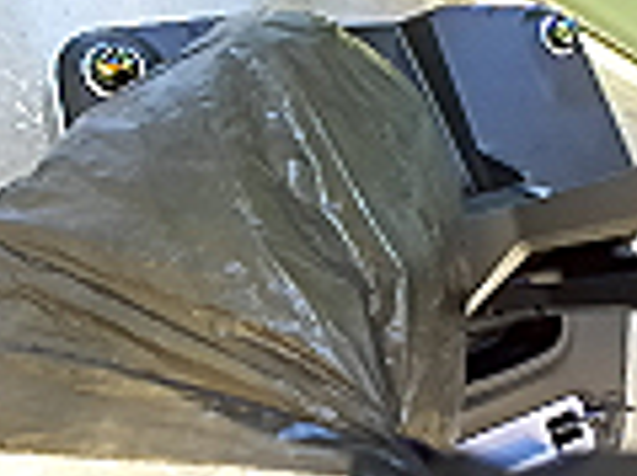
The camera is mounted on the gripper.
The estimated depth of the spot at 543,34 from the camera is 635 mm.
The real-world distance between the spot at 484,387 and the spot at 575,114 is approximately 394 mm.
Of the spot at 580,387 and the spot at 388,435, the one with the larger depth is the spot at 580,387.
